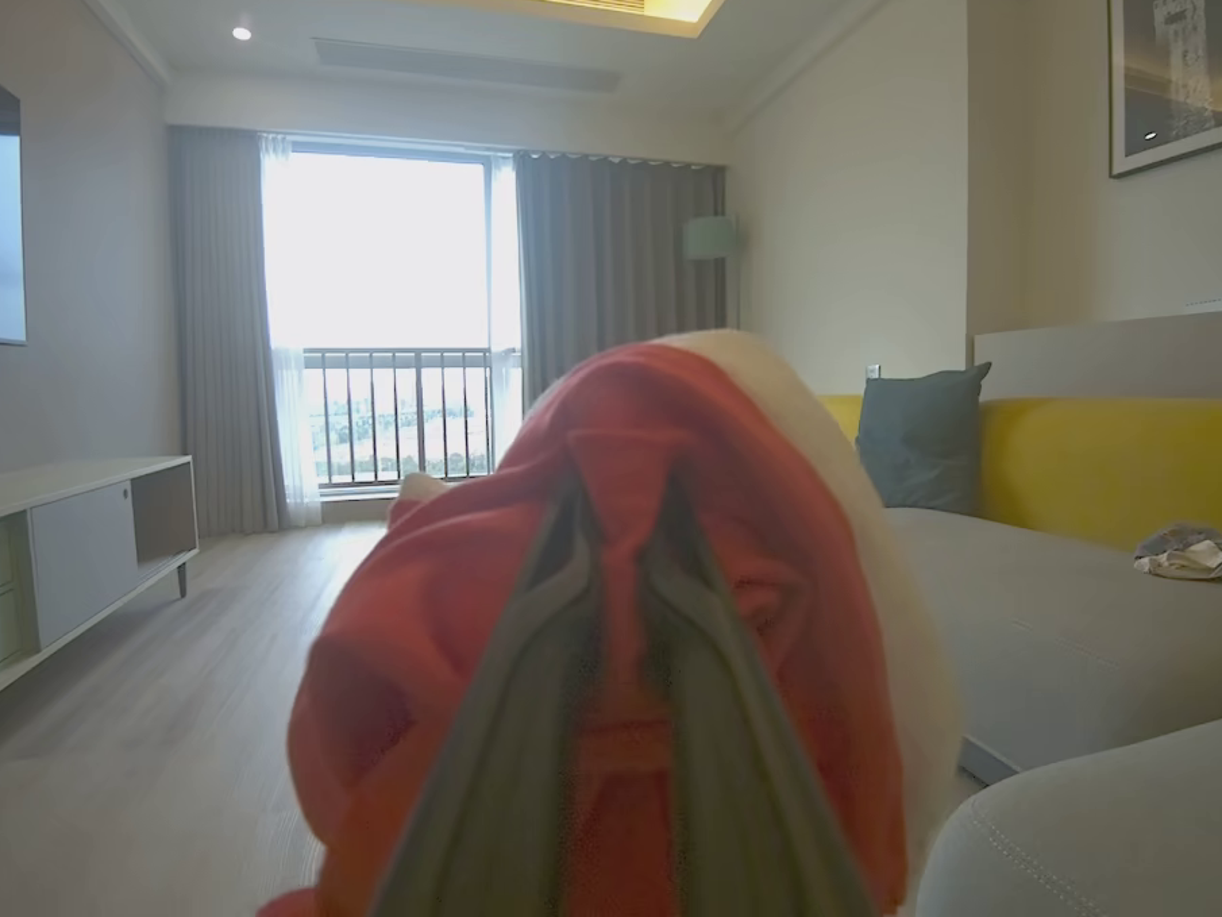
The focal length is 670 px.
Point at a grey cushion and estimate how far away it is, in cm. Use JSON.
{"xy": [917, 442], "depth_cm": 181.3}
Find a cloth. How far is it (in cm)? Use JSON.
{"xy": [1187, 550], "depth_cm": 108.9}
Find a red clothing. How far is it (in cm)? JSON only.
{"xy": [647, 415], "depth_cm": 9.8}
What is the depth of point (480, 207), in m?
3.704
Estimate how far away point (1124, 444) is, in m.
1.364
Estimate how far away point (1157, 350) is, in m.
1.541
